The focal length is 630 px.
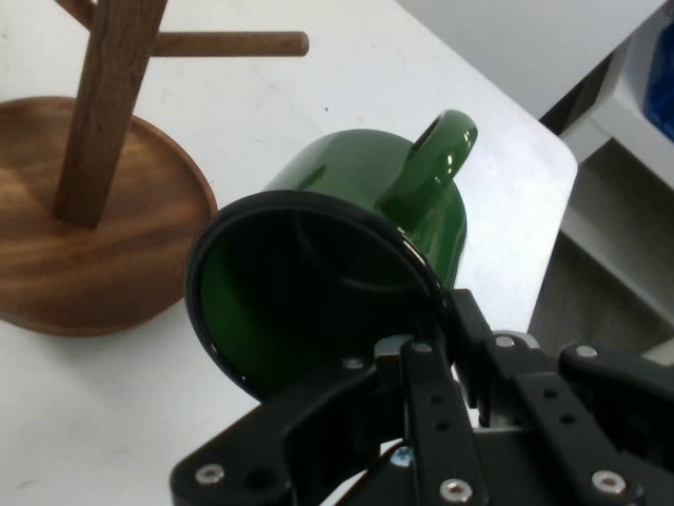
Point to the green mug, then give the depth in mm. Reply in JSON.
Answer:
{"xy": [348, 265], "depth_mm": 256}

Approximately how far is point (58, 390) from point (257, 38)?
19.3 cm

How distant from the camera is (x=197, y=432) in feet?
1.107

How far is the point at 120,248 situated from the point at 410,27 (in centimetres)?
42.5

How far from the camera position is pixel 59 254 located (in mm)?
337

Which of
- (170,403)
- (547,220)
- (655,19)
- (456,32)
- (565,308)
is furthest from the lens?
(565,308)

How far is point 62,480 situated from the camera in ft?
0.965

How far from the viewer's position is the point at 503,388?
0.444ft

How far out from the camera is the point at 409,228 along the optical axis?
18.5 cm

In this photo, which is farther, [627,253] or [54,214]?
[627,253]

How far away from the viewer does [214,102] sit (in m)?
0.465

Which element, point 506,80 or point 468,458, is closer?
point 468,458

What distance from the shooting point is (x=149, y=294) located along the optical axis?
1.144ft

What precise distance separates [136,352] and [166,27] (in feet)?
0.874

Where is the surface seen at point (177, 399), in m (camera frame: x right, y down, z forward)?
(-0.085, 0.078, 0.339)

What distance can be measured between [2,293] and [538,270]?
41.2 cm

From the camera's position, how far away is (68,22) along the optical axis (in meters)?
0.437

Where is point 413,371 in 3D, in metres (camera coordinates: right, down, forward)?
(0.016, 0.026, 0.137)
